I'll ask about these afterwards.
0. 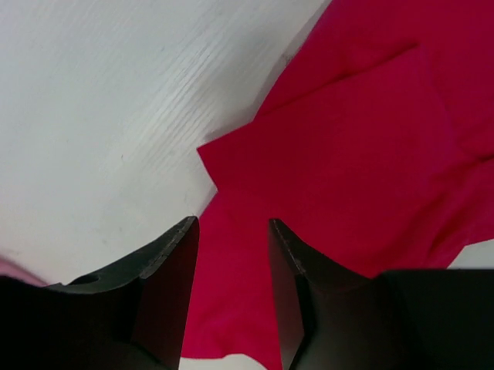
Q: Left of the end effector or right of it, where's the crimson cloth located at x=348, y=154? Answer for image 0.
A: The lateral correction needed for the crimson cloth located at x=348, y=154 is to the right.
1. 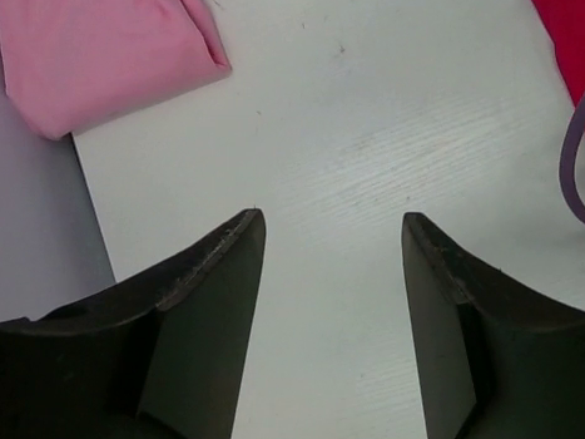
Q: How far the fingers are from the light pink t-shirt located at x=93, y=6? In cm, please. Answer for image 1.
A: Measured from the fingertips, the light pink t-shirt located at x=93, y=6 is 42.2 centimetres away.
